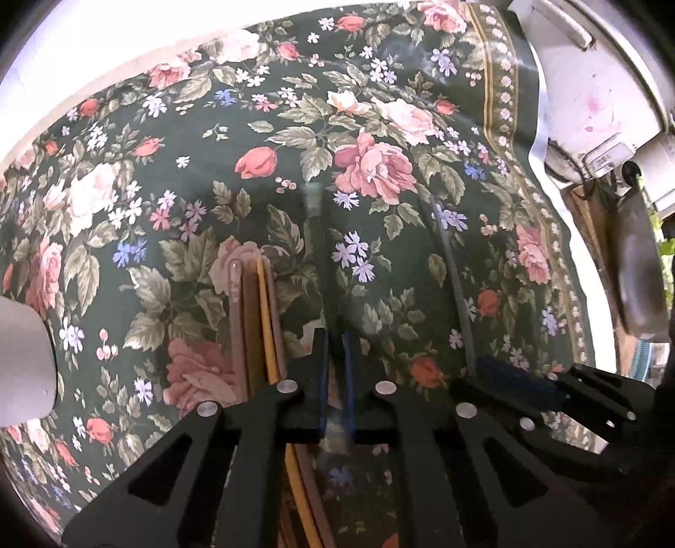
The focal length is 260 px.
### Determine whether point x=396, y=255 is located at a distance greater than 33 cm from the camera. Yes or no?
no

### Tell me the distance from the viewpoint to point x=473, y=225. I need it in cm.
The camera is 16.4 cm from point x=473, y=225.

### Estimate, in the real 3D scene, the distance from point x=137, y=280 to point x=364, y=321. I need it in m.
Somewhere around 0.130 m.

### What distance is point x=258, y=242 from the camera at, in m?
I'd estimate 0.134 m.

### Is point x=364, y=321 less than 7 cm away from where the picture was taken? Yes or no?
no

